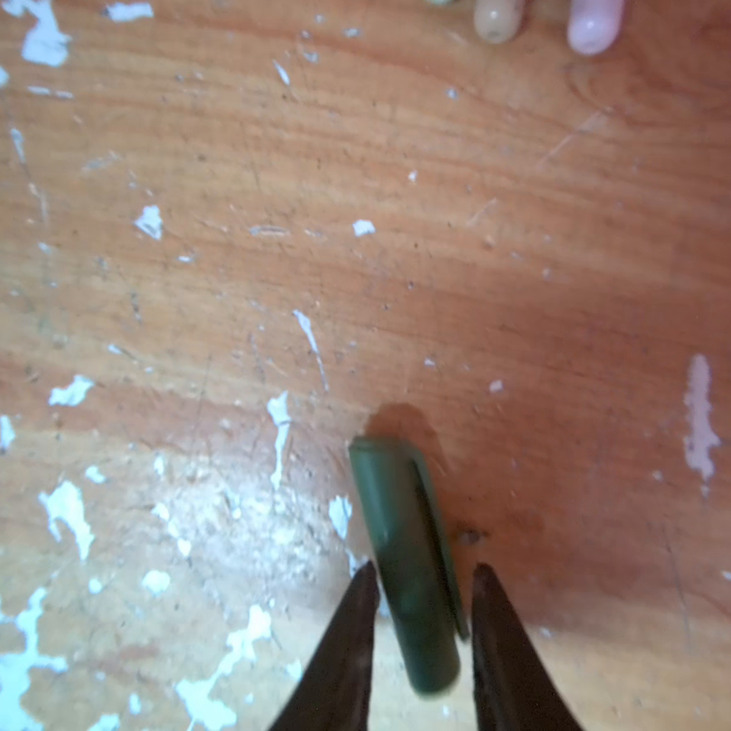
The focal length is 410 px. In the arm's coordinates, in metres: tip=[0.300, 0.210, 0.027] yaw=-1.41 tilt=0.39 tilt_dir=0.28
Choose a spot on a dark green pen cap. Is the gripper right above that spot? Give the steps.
Dark green pen cap: pixel (402, 518)
Going straight down, the gripper lands at: (420, 584)
Offset right in the picture ~ -0.005 m
Offset up in the picture ~ 0.015 m
Picture right, in the arm's axes = (cos(yaw), sin(yaw)) = (cos(-1.41), sin(-1.41)) = (0.160, -0.987)
Picture up, in the arm's axes = (-sin(yaw), cos(yaw)) = (0.987, 0.160)
Move = offset right * picture right + offset up * picture up = -0.005 * (0.160, -0.987) + 0.015 * (0.987, 0.160) = (0.014, 0.007) m
New position = tip + move = (0.300, 0.210) + (0.014, 0.007) = (0.314, 0.217) m
Distance to move = sqrt(0.014**2 + 0.007**2) = 0.016 m
Lined up (within 0.02 m)? 0.016 < 0.02, so yes
